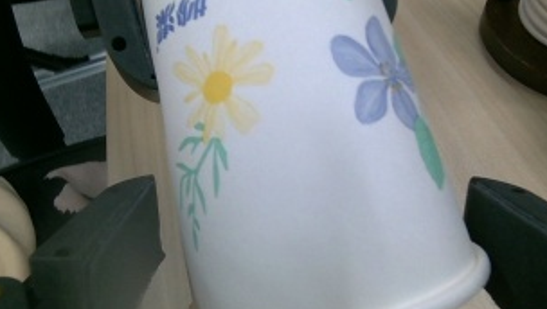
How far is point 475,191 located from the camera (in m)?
0.08

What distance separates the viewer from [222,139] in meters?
0.07

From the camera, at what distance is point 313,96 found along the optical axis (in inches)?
2.55

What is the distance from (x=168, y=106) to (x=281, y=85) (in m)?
0.02

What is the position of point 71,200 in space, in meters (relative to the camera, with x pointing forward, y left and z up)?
(0.284, 0.149, -0.034)

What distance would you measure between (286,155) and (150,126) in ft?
0.55

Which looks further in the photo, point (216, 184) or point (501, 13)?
point (501, 13)

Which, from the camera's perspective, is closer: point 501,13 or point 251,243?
point 251,243

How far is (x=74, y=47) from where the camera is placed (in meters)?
1.48

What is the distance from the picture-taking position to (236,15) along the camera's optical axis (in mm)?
69

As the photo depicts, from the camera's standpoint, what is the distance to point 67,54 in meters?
1.46

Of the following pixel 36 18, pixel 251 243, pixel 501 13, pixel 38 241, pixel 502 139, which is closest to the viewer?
pixel 251 243

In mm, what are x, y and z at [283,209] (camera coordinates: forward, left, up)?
(62, -2, -9)

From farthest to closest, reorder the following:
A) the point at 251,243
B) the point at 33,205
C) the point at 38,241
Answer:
the point at 33,205
the point at 38,241
the point at 251,243

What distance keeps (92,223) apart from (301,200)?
34 millimetres

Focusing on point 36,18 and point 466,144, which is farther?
point 36,18

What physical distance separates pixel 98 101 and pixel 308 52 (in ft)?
4.42

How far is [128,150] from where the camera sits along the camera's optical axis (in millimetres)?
207

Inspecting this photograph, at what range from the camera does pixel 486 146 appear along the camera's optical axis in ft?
0.58

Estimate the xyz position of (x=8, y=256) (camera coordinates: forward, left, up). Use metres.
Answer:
(0.219, 0.152, -0.058)

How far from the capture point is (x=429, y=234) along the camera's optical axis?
6.4 centimetres

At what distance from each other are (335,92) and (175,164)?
32mm

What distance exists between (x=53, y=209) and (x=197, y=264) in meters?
0.26
